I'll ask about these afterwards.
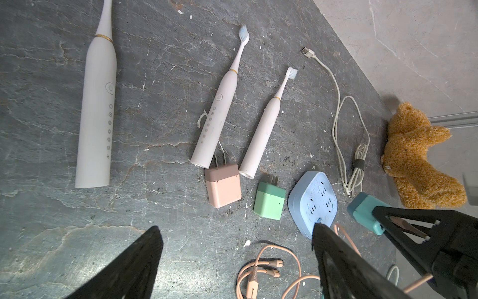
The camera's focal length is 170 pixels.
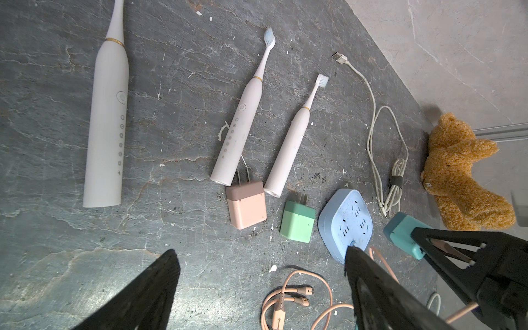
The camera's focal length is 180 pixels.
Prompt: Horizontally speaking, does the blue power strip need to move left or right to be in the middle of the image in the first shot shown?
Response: Left

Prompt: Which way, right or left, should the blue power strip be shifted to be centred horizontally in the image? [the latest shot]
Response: Left

